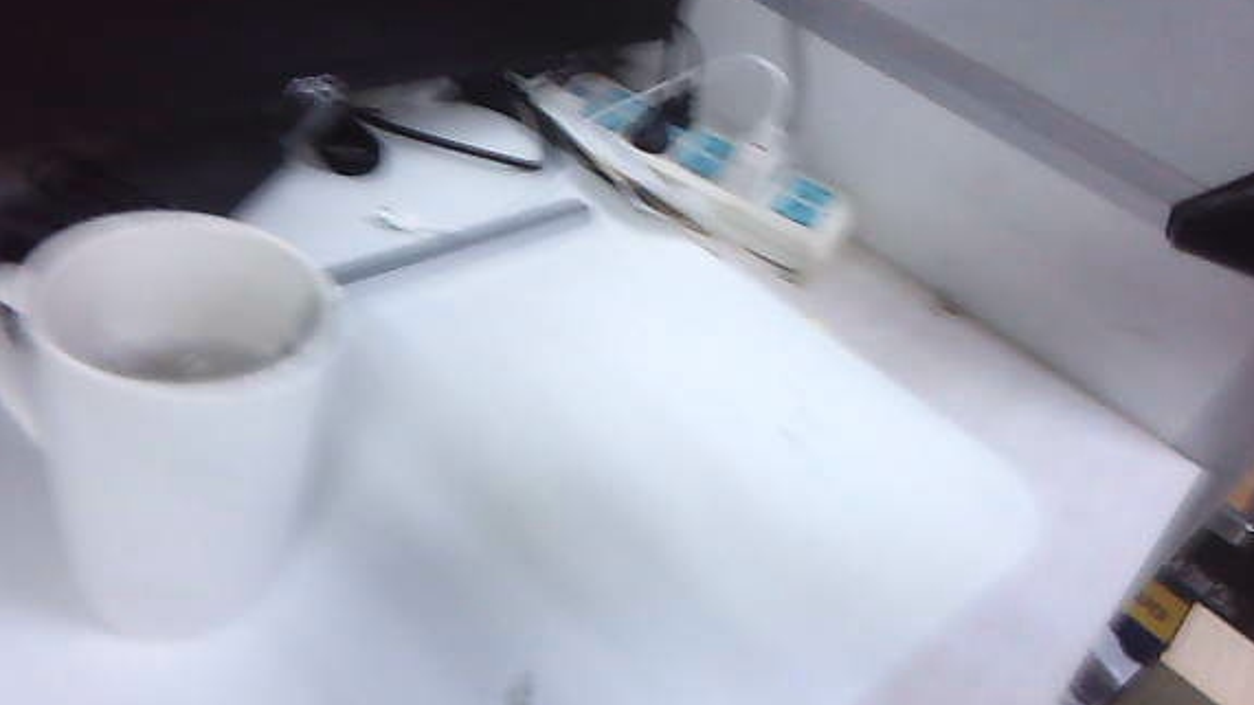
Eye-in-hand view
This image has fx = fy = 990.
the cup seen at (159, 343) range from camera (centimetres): 32.8
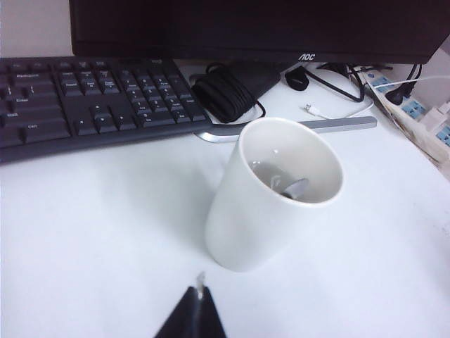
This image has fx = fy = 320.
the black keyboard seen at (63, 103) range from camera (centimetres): 31.9
